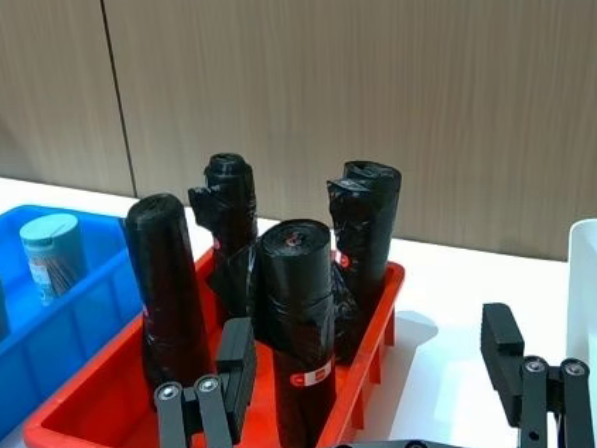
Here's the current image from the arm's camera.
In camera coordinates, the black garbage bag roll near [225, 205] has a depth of 45.2 cm.
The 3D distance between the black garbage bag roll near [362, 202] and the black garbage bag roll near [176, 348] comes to 16.8 cm.
